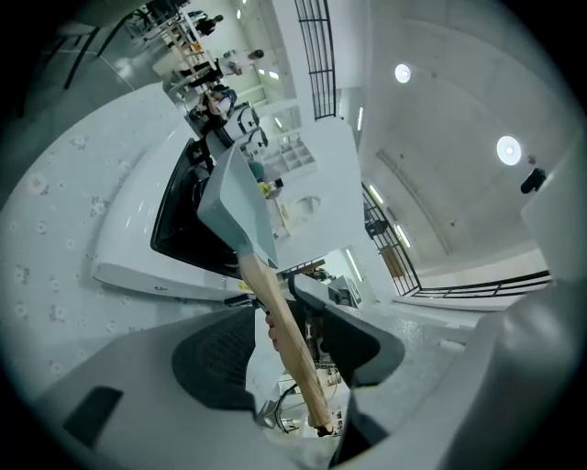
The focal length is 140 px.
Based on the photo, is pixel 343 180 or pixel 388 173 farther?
pixel 388 173

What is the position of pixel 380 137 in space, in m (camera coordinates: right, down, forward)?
(3.914, -4.412, 4.822)

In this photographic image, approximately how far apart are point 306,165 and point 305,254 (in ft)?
6.573

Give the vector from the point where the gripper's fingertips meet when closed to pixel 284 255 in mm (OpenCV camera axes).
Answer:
(-166, 349, 2646)

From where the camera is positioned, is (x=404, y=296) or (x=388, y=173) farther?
(x=388, y=173)

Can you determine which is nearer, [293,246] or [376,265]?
[293,246]

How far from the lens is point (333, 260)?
4665mm

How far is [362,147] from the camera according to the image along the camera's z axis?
17.435 ft

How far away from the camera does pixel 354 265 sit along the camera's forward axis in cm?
440.1

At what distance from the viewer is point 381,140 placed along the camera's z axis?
5010mm

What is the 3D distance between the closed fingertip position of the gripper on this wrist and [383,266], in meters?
4.226

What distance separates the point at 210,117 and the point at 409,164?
6622 millimetres

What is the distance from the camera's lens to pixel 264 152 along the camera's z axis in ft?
11.275

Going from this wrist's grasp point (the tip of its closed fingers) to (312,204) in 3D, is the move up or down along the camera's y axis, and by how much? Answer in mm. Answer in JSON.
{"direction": "up", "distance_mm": 726}

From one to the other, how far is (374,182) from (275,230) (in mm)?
7023

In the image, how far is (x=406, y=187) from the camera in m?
4.820

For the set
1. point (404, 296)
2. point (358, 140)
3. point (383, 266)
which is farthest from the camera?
point (358, 140)

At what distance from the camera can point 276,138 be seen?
343.6cm

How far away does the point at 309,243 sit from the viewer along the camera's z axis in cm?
274.9

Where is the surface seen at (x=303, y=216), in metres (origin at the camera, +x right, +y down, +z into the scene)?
(0.219, -0.408, 2.867)

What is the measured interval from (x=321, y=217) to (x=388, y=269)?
278.1 cm

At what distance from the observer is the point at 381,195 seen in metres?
6.540

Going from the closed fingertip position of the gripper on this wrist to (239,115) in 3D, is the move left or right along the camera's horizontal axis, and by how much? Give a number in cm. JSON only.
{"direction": "left", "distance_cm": 123.2}

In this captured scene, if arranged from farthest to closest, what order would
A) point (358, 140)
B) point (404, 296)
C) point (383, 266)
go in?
point (358, 140), point (383, 266), point (404, 296)

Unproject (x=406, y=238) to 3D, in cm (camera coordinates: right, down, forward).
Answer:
(557.1, 12.4, 565.6)

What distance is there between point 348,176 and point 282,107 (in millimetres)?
2810

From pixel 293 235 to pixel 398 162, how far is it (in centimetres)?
576.9
